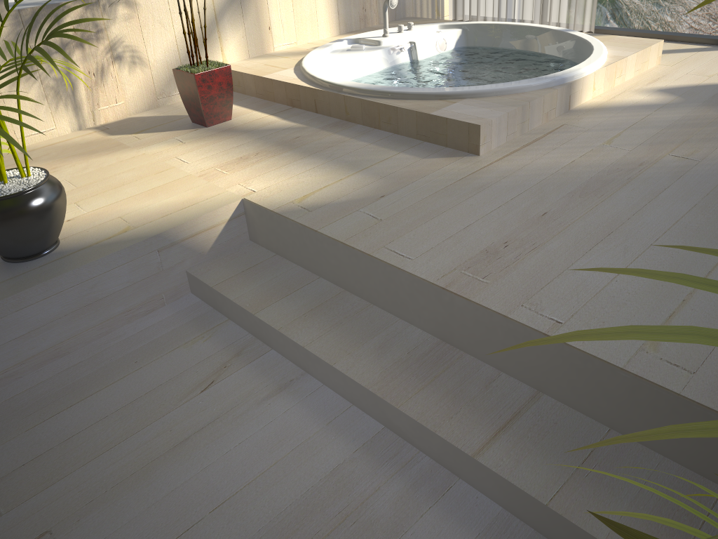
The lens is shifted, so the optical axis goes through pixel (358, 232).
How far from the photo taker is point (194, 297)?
2164 millimetres

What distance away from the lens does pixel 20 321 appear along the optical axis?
1.80 meters

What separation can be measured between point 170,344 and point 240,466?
0.58m

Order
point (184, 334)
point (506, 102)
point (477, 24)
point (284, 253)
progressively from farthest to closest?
point (477, 24) → point (506, 102) → point (284, 253) → point (184, 334)

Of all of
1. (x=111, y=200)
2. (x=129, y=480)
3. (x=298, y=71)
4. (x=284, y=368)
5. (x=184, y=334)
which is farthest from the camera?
(x=298, y=71)

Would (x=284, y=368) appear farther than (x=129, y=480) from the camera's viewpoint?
Yes

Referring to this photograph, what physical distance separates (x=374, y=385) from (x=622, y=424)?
1.90ft

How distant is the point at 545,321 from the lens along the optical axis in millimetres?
1477

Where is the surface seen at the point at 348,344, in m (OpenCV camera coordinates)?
(-0.03, 0.31, 1.73)

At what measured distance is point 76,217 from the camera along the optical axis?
219cm

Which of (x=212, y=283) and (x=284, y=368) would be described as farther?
(x=212, y=283)

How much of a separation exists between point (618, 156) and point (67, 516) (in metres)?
2.08

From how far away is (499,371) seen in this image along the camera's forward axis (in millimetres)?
1585

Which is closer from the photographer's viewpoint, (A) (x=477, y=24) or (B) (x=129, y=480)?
(B) (x=129, y=480)

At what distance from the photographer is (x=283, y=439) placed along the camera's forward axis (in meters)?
1.56

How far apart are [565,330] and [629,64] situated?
7.10ft

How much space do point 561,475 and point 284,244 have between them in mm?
1173

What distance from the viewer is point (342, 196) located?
218cm

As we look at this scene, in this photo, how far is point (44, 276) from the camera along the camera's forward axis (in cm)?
184

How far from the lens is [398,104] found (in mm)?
2660

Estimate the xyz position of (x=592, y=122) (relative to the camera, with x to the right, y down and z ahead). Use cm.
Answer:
(100, -47, 265)

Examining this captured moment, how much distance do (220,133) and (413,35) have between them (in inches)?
62.4

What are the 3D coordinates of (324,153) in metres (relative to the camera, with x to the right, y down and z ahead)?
(-0.14, -0.32, 2.56)
